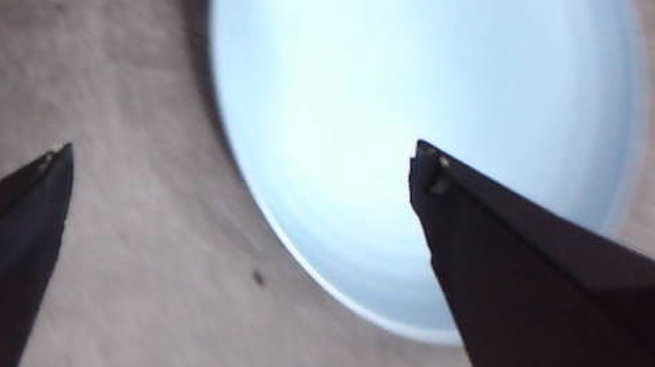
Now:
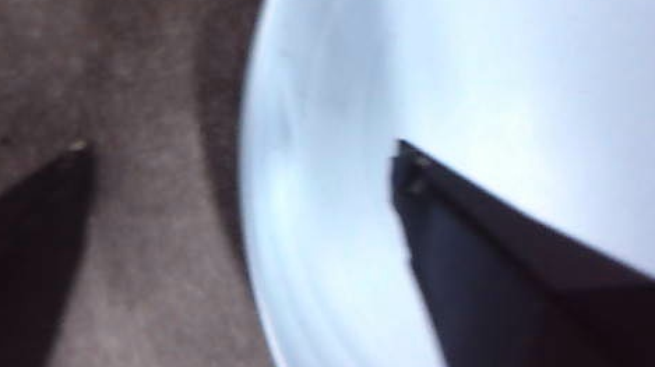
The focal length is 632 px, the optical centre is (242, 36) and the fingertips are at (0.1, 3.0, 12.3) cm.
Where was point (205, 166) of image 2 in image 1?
[185, 43]
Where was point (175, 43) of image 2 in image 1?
out of view
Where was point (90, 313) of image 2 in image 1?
[108, 127]
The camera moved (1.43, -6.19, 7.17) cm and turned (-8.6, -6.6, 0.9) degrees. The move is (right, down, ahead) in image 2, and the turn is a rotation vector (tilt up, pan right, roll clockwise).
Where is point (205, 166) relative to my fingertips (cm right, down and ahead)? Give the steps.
Match in image 1: (185, 43)
Lens distortion: small
Without the rotation = (185, 43) rotated by (8.6, 6.6, -0.9) degrees = (257, -52)
Disparity in y = -52 − 166 = -218 px
Pixels from centre = -52 − 36 = -88 px
Depth = (focal length × move down − pixels from centre × move ahead) ÷ disparity = (632 × (-6.19) − (-88) × 7.17) ÷ (-218) = (-3912.08 − (-630.96)) ÷ (-218) = -3281.12 ÷ (-218) = 15.1 cm
Right of the camera = (x − centre x) × depth ÷ focal length = (205 − 242) × 15.1 ÷ 632 = -0.9 cm
Down from the camera = (y − centre y) × depth ÷ focal length = (166 − 36) × 15.1 ÷ 632 = 3.1 cm
From the fingertips = (right, down, depth) − fingertips = (-0.9, 3.1, 15.1) − (0.1, 3.0, 12.3) = (-1.0, 0.1, 2.8) cm
Between the fingers? no
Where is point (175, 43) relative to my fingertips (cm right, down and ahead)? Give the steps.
Match in image 1: out of view, so can't triangulate
Depth ≈ 14.8 cm
Right of the camera = (x − centre x) × depth ÷ focal length = (175 − 242) × 14.8 ÷ 632 = -1.6 cm
Down from the camera = (y − centre y) × depth ÷ focal length = (43 − 36) × 14.8 ÷ 632 = 0.2 cm
From the fingertips = (right, down, depth) − fingertips = (-1.6, 0.2, 14.8) − (0.1, 3.0, 12.3) = (-1.7, -2.8, 2.5) cm
Between the fingers? no
